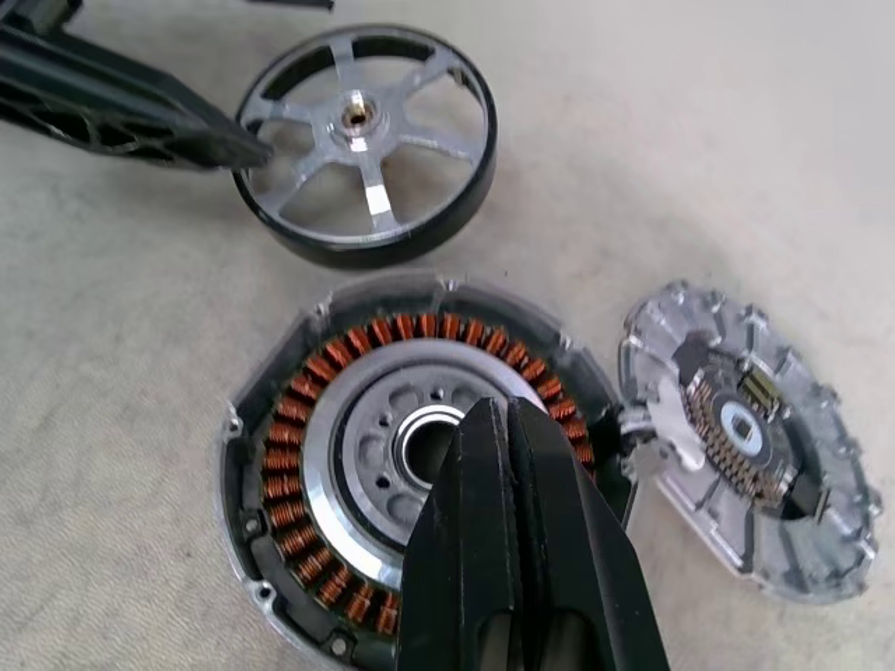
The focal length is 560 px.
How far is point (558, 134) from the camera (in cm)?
24.3
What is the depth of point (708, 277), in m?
0.22
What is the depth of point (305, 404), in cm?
14.6
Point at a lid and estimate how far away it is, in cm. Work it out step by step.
Location: (757, 464)
Opposite edges: (627, 322), (869, 564)
Size in the image = √((869 - 627)² + (564 - 322)²) = 342 px
Actual size ≈ 9.9 cm
Distance from the camera = focal length × actual size / size in the image = 560 × 9.9 / 342 = 16.2 cm
